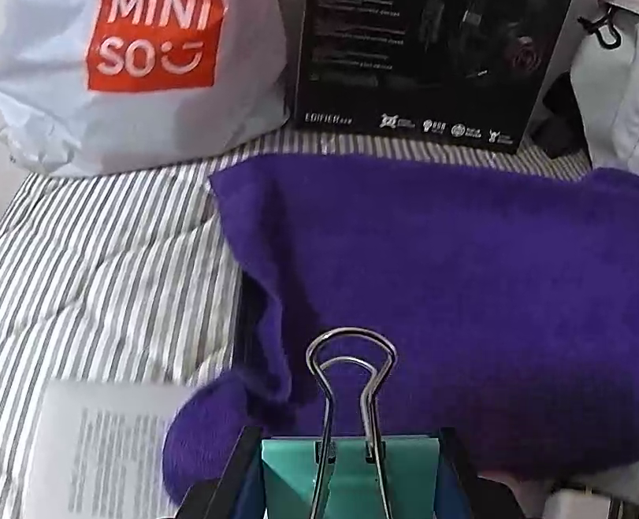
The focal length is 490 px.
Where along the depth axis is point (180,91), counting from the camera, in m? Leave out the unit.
0.301
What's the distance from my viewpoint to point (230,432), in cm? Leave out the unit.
17.9
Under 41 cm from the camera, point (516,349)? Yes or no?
yes
